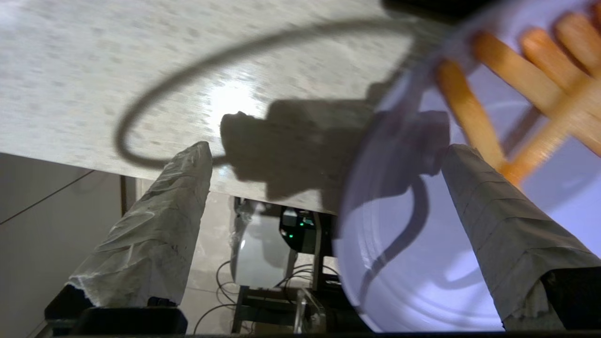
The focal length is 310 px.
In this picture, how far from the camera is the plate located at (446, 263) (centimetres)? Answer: It's 16.2 cm away.
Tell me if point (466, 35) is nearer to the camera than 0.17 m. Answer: Yes
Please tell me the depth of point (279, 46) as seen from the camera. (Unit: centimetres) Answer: Its depth is about 13.0 cm.
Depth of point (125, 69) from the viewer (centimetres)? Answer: It's 13.5 cm away.
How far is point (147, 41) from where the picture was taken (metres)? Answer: Depth: 0.130 m.
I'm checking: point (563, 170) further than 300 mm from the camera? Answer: No
